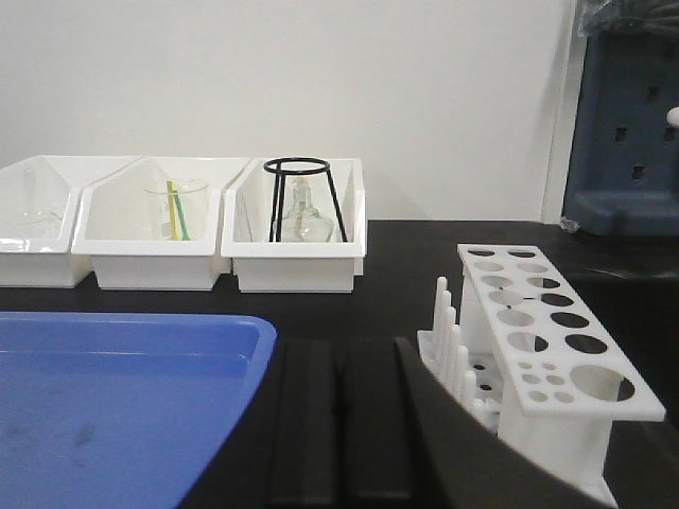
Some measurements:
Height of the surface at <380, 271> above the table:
0.0 inches
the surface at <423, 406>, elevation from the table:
8.1 inches
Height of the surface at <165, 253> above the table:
2.2 inches
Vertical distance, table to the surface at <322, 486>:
8.1 inches
